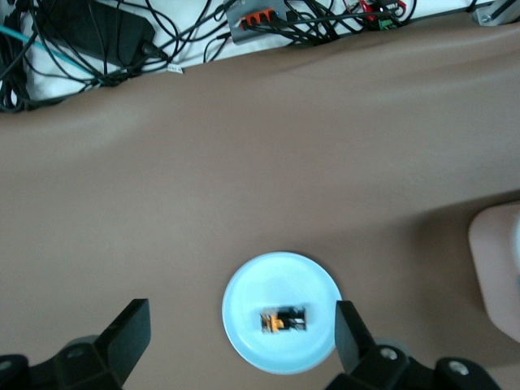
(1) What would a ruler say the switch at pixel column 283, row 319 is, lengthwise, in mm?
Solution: 69 millimeters.
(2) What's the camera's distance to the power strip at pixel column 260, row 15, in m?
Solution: 0.498 meters.
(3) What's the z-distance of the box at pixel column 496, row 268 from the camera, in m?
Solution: 0.403 meters.
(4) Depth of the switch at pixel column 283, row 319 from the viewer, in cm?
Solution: 46.8 centimeters.
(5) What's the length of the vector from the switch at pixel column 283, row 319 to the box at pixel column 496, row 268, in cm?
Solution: 29.3 centimeters.
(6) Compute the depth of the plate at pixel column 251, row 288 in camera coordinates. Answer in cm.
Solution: 49.8 centimeters.
